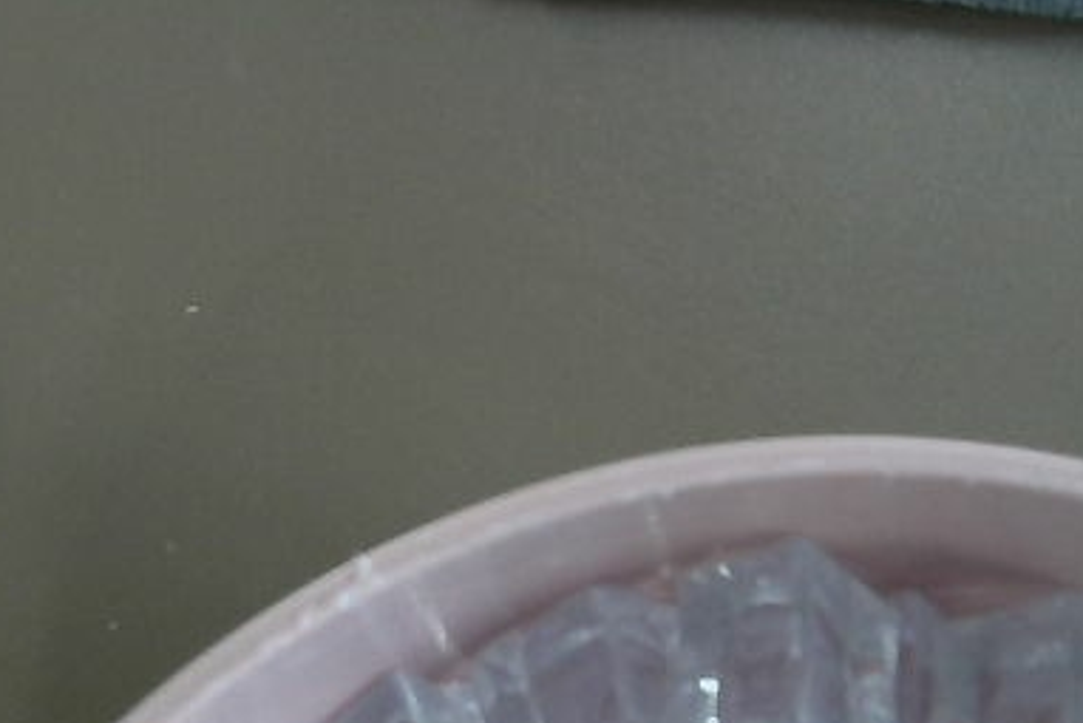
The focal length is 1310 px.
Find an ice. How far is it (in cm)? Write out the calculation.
Pixel: (795, 645)
Opposite edges: (704, 678), (893, 665)
Size in pixels = √((893 - 704)² + (678 - 665)²) = 189 px
Real size ≈ 2.2 cm
Depth = focal length · real size / size in pixels = 1310 · 2.2 / 189 = 15.2 cm
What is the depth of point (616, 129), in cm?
22.9
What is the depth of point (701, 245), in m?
0.227
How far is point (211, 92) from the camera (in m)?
0.229
